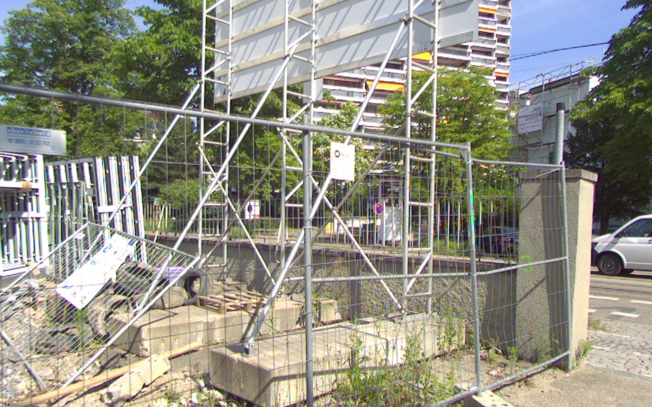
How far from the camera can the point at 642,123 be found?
22.9 m

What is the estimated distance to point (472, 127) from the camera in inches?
1151

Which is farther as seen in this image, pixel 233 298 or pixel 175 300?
pixel 233 298

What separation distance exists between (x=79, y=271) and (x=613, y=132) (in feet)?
91.2

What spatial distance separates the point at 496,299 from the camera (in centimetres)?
594

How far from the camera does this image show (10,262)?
8.99m

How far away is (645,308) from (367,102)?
27.5 ft

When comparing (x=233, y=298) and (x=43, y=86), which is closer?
(x=43, y=86)

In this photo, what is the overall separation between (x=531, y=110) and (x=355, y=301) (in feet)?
126

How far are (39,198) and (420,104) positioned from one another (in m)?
7.24

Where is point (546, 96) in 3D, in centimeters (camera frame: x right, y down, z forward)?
(1668, -783, 4138)

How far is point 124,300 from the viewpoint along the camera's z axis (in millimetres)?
6295

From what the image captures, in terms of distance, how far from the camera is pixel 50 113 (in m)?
26.5

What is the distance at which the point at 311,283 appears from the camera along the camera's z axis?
7.90m

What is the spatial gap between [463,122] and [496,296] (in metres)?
21.8

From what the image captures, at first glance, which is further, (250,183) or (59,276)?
(250,183)

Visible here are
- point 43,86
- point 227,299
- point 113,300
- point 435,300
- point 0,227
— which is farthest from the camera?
point 0,227

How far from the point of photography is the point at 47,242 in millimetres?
10737

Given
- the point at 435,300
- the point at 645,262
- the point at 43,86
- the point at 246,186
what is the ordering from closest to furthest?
the point at 43,86 → the point at 435,300 → the point at 645,262 → the point at 246,186

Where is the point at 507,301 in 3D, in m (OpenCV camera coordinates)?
(1.98, 1.04, 5.84)

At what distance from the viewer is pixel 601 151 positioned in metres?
27.7

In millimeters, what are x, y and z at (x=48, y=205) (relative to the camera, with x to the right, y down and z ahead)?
(-5893, 43, 10721)

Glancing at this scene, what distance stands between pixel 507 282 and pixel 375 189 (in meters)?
31.1
